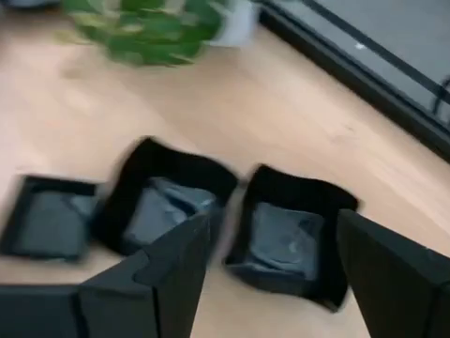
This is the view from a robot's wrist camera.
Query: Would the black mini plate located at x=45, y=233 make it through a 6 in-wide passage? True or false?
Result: True
